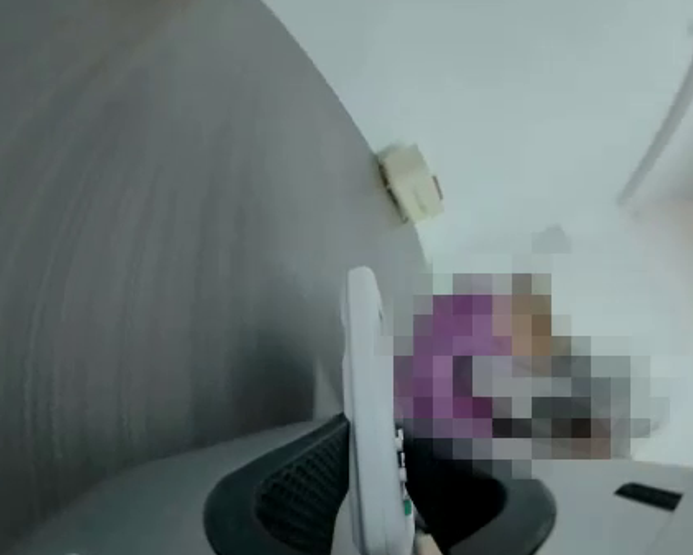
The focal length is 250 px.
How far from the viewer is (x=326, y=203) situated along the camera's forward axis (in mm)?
261

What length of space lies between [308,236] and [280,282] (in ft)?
0.21

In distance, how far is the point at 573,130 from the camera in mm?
632

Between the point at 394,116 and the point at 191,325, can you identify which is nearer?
the point at 191,325

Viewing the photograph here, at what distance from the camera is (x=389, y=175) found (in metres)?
0.67

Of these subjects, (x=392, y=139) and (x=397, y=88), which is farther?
(x=392, y=139)

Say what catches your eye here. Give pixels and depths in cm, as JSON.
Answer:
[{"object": "remote", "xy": [367, 409], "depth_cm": 9.3}]

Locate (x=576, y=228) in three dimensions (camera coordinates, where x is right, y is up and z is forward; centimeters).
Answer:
(147.2, 35.4, 121.5)

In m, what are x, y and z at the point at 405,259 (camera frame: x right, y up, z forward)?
(0.143, 0.045, 0.590)

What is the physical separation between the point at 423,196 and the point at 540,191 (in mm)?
719

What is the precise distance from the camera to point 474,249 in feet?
4.42

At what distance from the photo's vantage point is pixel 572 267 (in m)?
1.28

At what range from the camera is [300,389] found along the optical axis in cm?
13.2

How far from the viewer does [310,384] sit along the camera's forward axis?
14.1cm

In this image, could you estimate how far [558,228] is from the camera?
122.6cm

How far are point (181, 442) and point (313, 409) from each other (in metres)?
0.08

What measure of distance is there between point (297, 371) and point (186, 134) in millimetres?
147

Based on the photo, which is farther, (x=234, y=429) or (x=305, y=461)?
(x=234, y=429)
